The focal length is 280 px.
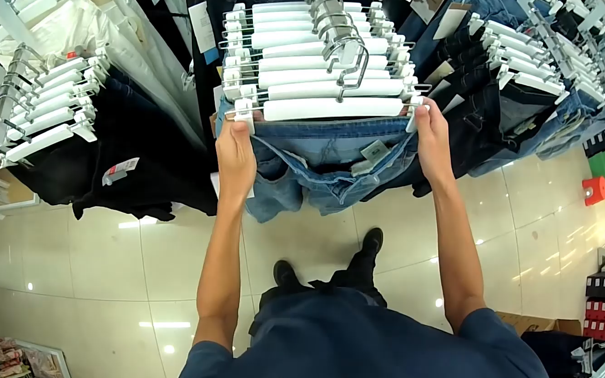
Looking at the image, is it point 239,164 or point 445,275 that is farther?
point 445,275

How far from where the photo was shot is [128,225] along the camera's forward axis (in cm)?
147.2

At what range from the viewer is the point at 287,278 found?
1.37m

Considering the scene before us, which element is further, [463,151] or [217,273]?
[463,151]

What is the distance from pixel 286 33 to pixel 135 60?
336 mm

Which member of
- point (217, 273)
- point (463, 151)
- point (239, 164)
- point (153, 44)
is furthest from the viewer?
point (463, 151)

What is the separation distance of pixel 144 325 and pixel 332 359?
4.895 ft

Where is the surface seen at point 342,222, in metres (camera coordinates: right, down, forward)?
(0.220, 0.186, 1.528)

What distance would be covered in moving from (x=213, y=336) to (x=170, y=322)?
4.160ft

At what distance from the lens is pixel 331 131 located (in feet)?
1.38

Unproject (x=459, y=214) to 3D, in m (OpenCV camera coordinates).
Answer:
(0.240, 0.040, 0.378)

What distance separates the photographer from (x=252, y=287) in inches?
55.55

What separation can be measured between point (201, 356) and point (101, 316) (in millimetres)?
1550

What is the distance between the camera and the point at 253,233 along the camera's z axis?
153.2 centimetres

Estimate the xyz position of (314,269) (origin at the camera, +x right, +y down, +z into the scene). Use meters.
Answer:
(0.063, 0.422, 1.435)

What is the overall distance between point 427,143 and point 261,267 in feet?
4.07

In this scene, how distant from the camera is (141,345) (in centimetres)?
126.5

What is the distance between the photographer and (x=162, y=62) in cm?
64.1

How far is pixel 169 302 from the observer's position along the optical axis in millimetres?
1344

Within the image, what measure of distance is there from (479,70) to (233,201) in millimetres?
590

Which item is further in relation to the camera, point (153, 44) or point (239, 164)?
point (153, 44)

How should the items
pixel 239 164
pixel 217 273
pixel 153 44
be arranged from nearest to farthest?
pixel 239 164 < pixel 217 273 < pixel 153 44

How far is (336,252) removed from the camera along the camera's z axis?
4.874 feet
